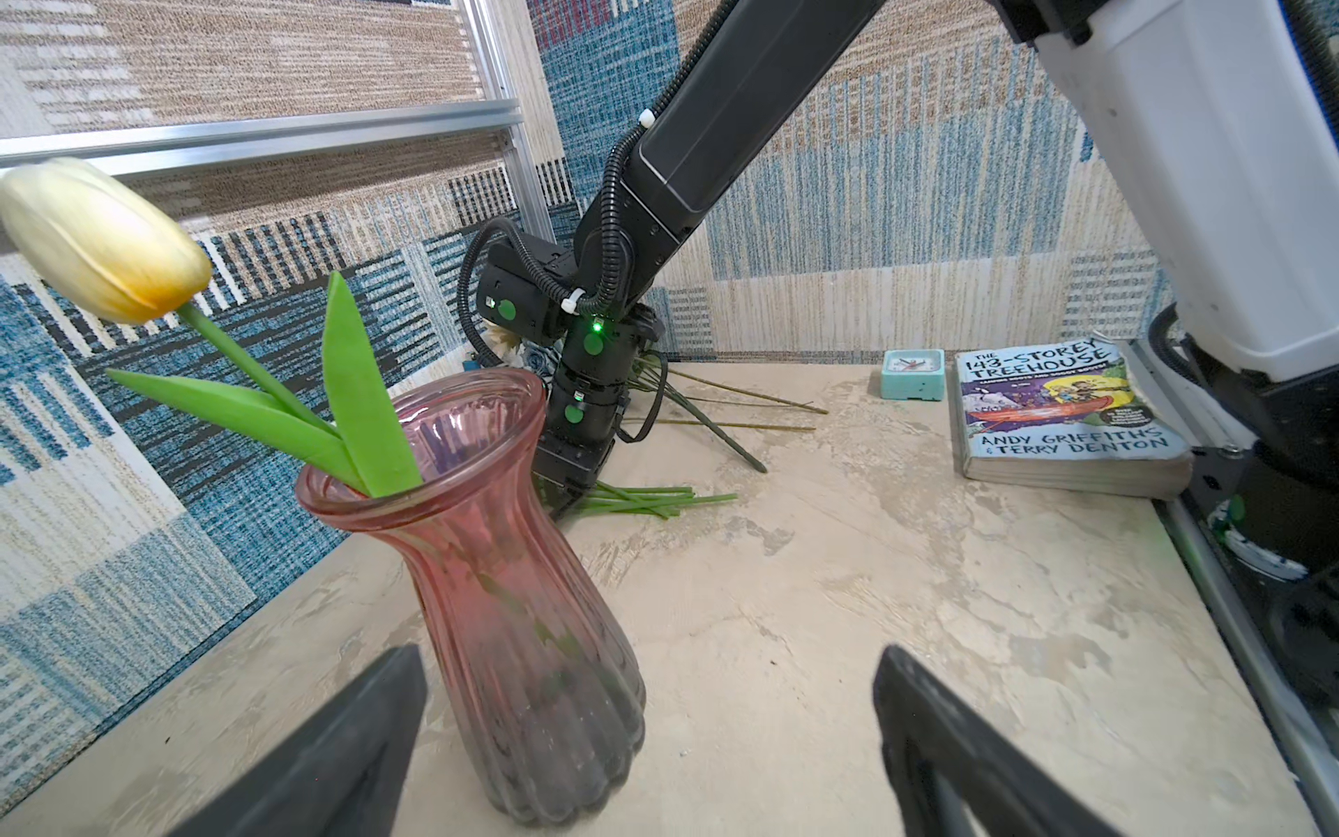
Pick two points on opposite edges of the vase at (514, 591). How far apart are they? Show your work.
True span ~ 22.1 cm
Edge pixels: (394, 401), (628, 769)
Apparent span = sqrt((628 - 394)**2 + (769 - 401)**2) = 436 px
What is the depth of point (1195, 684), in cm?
24.6
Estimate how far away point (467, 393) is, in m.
0.232
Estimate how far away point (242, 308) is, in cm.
48.1
